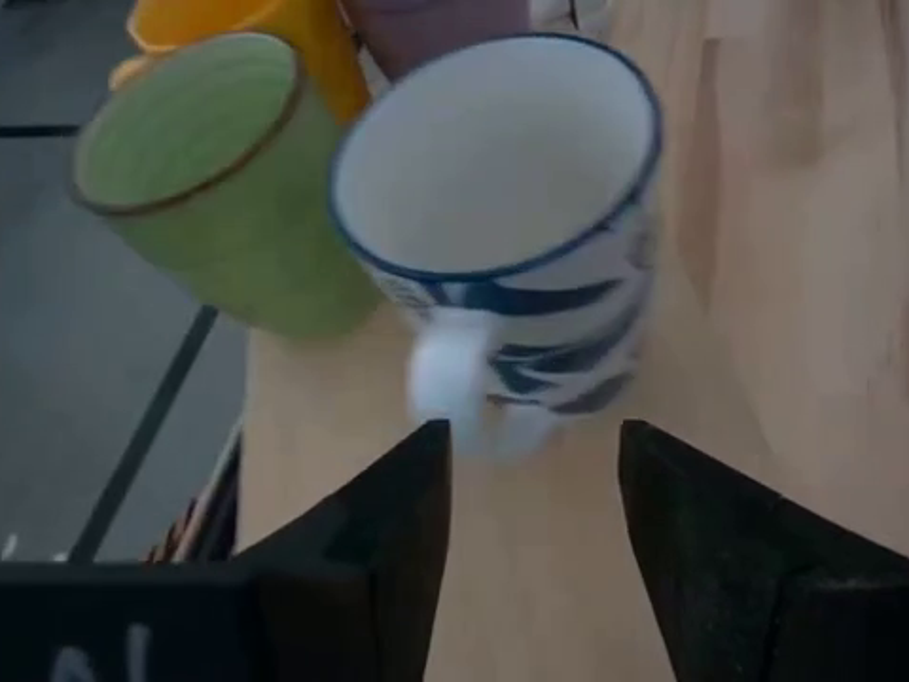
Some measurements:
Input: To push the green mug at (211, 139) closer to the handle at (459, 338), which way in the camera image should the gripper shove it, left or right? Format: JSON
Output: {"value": "right"}
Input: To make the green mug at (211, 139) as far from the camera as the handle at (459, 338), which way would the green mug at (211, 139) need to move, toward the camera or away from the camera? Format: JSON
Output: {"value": "toward the camera"}
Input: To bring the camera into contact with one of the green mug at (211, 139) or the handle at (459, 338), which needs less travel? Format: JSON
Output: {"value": "the handle"}
